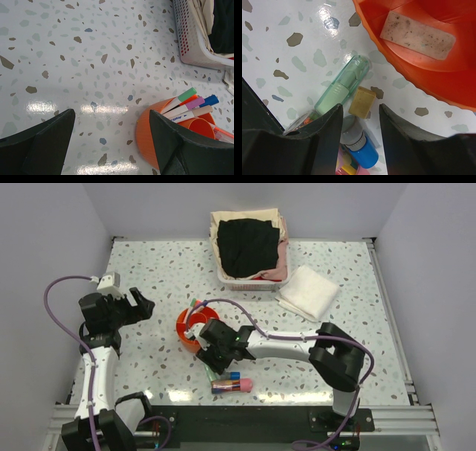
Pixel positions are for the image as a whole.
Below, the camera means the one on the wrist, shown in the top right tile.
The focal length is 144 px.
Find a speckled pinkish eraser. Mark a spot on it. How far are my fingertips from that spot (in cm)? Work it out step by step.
Where the fingertips would meet: at (360, 107), depth: about 14.9 cm
Speckled pinkish eraser: at (417, 34), depth: about 10.6 cm
Forward = object depth - fingertip depth = 10.6 - 14.9 = -4.3 cm
Right of the fingertips: about 4.3 cm
Down from the fingertips: about -5.9 cm
Distance = sqrt(forward^2 + right^2 + down^2) = sqrt((-4.3)^2 + 4.3^2 + (-5.9)^2) = 8.5 cm
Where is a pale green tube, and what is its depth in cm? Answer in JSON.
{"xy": [342, 87], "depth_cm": 15.7}
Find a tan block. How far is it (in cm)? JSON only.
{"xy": [361, 102], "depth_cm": 16.1}
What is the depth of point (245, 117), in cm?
19.8
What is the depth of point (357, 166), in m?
0.180
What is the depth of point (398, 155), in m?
0.077
